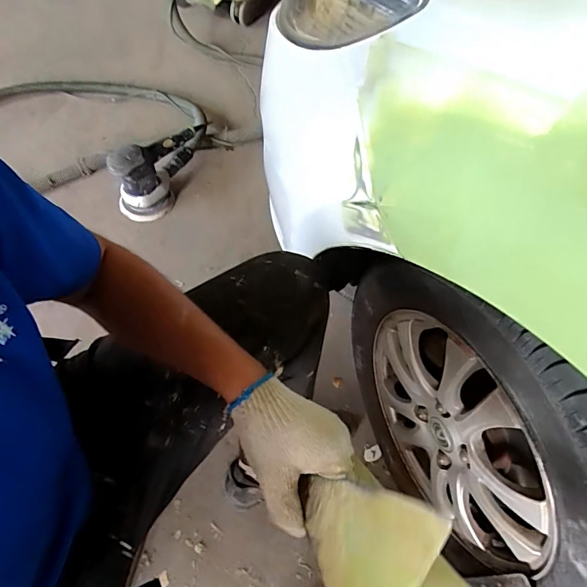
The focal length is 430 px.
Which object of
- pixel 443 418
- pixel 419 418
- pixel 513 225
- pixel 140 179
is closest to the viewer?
pixel 513 225

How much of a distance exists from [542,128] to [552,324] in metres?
0.14

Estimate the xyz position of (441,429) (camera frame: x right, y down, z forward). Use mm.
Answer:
(213, 196, 616)

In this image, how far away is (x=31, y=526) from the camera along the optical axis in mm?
323

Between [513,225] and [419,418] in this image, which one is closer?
[513,225]

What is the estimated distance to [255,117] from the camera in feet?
4.60

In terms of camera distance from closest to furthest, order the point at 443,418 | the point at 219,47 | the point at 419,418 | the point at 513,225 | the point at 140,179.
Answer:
the point at 513,225 → the point at 443,418 → the point at 419,418 → the point at 140,179 → the point at 219,47

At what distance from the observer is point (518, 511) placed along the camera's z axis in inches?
19.58

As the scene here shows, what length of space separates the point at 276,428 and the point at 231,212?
34.53 inches

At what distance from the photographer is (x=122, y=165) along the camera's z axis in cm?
100.7

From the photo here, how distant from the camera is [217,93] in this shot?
1.54 metres

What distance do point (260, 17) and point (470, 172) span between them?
4.878ft

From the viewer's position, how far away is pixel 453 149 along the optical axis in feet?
1.11

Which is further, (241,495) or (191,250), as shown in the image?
(191,250)

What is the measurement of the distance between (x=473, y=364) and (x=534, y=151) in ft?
0.95

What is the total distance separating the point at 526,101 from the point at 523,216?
0.08 metres

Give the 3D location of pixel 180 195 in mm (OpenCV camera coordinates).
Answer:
(-311, -270, 1181)

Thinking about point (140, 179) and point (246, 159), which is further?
point (246, 159)

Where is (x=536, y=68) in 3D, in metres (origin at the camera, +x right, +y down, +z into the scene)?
(0.198, -0.183, 0.349)

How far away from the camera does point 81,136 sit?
1277 mm

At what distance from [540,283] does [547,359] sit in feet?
0.39

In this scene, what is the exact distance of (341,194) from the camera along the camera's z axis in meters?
0.47

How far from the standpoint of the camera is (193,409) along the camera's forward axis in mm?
469
